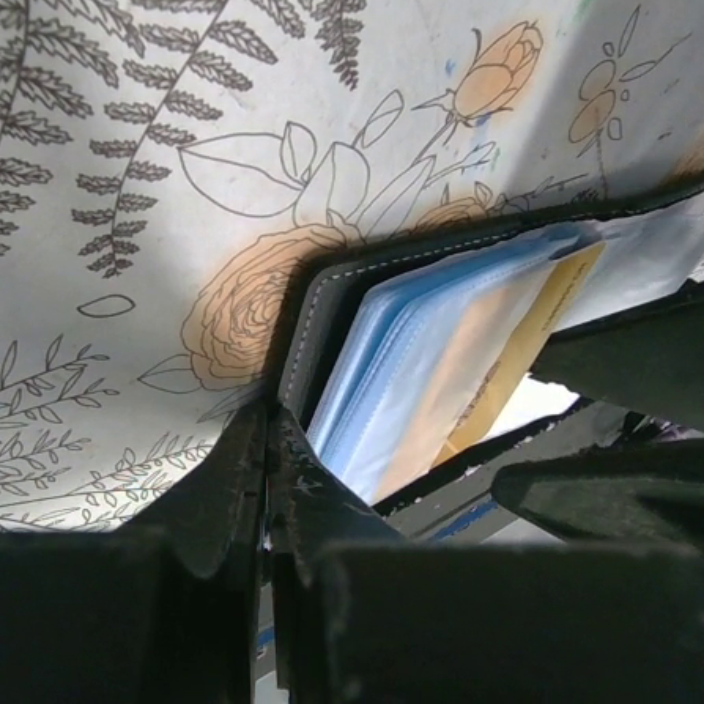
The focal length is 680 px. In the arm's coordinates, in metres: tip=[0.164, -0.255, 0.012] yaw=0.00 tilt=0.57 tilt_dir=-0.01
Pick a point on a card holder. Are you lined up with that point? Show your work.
Card holder: at (342, 274)
Going straight down, the gripper lands at: (255, 406)
Error right in the picture ~ 0.017 m
Error up in the picture ~ 0.037 m
Picture right, in the arm's axes = (cos(yaw), sin(yaw)) = (cos(0.00), sin(0.00)) = (1.000, 0.000)
Picture up, in the arm's axes = (-sin(yaw), cos(yaw)) = (0.000, 1.000)
Move = error right * picture right + error up * picture up = 0.017 * (1.000, 0.000) + 0.037 * (0.000, 1.000) = (0.017, 0.037) m
New position = tip + move = (0.164, -0.255) + (0.017, 0.037) = (0.181, -0.218) m
Length of the move = sqrt(0.017**2 + 0.037**2) = 0.041 m
Lined up (within 0.02 m)? 0.041 >= 0.02, so no
